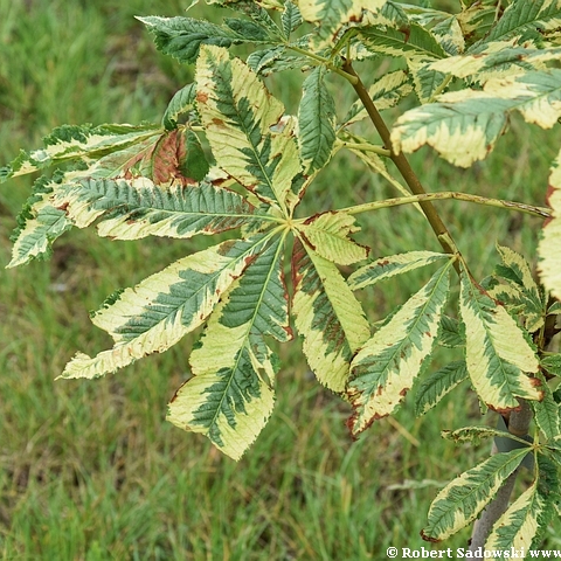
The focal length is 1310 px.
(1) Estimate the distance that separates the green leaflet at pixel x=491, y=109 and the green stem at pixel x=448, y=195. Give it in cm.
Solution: 14.8 centimeters.
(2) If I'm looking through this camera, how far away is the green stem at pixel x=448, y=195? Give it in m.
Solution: 0.865 meters.
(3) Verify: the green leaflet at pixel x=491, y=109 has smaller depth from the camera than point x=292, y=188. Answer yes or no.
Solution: Yes.
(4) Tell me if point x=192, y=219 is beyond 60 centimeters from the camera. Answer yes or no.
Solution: Yes.
